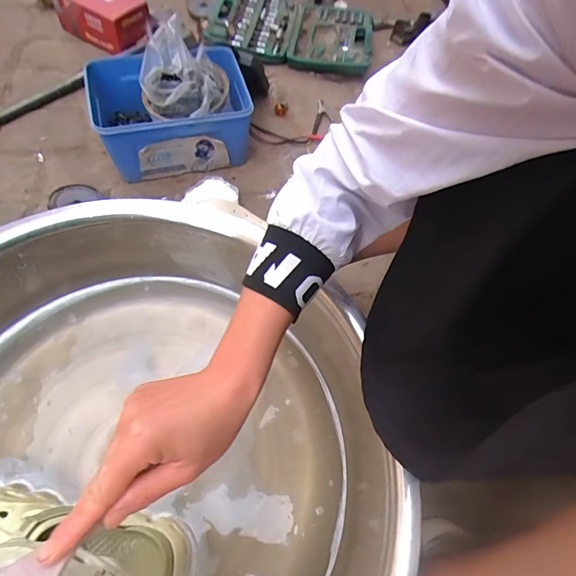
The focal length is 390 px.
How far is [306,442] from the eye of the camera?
1.655 feet

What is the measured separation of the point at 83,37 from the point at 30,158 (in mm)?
300

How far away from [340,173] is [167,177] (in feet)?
1.593

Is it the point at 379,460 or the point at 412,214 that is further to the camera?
the point at 379,460

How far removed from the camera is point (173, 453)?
0.867ft

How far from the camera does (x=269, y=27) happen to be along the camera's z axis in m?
0.985

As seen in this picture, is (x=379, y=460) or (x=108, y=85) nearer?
(x=379, y=460)

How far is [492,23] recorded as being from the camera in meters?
0.206

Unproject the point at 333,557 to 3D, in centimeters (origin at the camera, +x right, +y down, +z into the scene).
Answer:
(5.1, 30.6, 44.3)

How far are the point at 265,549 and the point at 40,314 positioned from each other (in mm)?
413

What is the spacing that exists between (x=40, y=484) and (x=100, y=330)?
0.190 metres

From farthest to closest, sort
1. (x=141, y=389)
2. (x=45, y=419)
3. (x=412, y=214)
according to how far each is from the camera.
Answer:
1. (x=45, y=419)
2. (x=412, y=214)
3. (x=141, y=389)

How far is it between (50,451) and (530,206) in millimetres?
552

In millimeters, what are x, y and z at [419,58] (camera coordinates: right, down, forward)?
(87, -152, 258)

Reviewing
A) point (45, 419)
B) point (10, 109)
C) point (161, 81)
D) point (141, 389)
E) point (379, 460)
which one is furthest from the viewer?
point (10, 109)

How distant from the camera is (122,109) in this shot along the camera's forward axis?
27.83 inches

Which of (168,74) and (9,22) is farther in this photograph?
(9,22)

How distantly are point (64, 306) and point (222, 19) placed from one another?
0.821m

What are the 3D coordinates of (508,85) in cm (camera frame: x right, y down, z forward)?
(12.1, -11.2, 21.5)

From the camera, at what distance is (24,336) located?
20.06 inches

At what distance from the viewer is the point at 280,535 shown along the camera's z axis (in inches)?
18.24

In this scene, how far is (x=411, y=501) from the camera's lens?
1.253 ft

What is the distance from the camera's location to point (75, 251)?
49.9 centimetres
